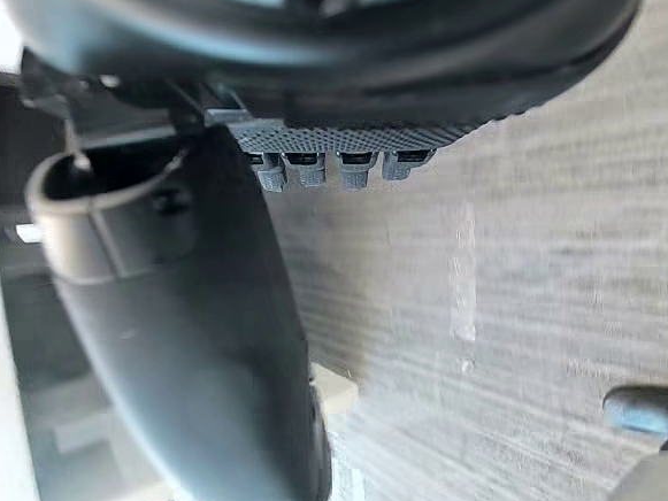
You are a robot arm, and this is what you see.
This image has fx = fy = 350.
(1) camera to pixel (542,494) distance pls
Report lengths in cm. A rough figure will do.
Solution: From where the picture was taken, pixel (542,494) is about 64 cm away.
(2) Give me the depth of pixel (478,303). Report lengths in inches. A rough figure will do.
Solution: The camera sees pixel (478,303) at a depth of 27 in.
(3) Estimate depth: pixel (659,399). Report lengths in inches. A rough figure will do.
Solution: The camera is separated from pixel (659,399) by 20 in.
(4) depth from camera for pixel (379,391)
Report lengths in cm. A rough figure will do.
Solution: Seen from the camera, pixel (379,391) lies at a depth of 95 cm.
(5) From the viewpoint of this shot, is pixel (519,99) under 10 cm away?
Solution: Yes
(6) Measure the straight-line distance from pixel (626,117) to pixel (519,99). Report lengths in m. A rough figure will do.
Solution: Pixel (519,99) lies at a distance from pixel (626,117) of about 0.59 m.
